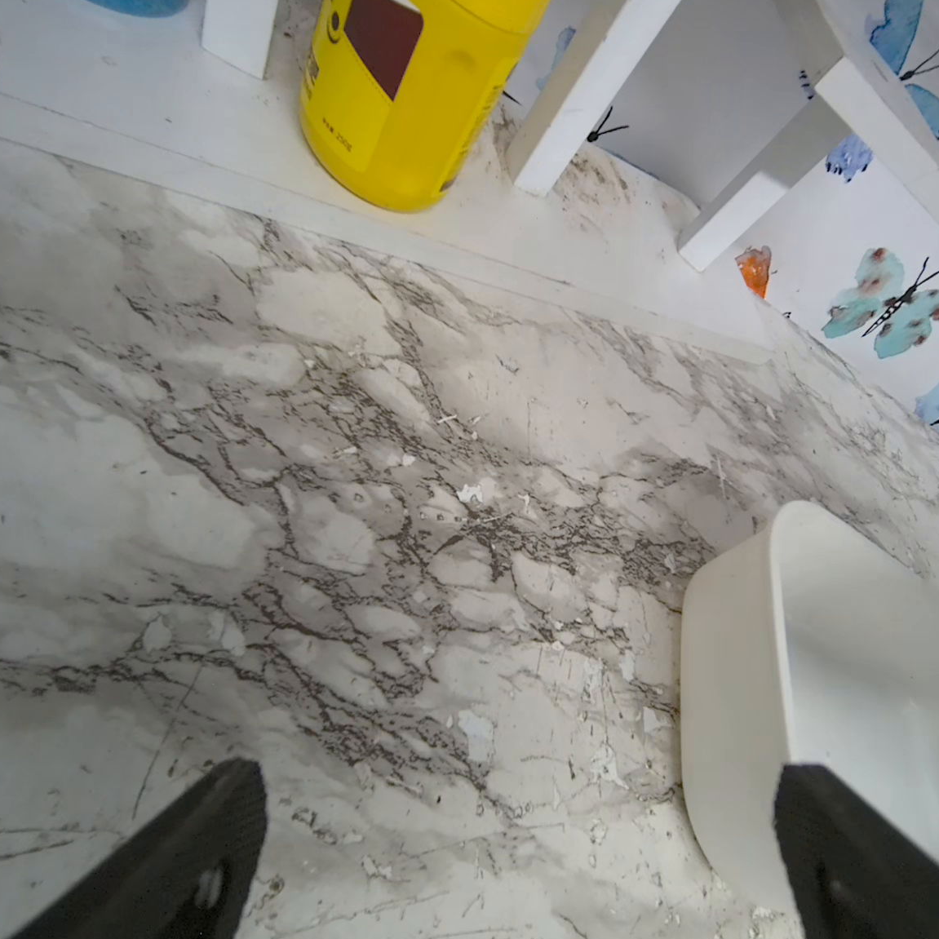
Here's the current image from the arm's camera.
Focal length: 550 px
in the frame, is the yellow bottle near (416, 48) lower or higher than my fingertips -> Higher.
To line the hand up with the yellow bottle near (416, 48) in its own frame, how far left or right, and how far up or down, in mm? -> Left 36 mm; up 127 mm.
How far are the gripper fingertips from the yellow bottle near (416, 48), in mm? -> 218 mm.
